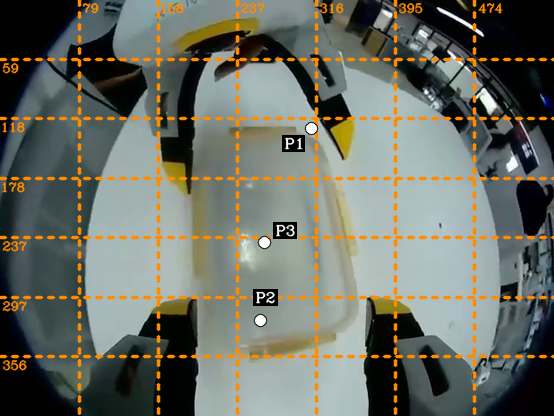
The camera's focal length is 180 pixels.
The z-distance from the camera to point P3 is 185 millimeters.
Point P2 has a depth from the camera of 159 millimeters.
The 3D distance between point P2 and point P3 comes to 82 millimeters.
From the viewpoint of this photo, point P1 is 261 millimeters away.
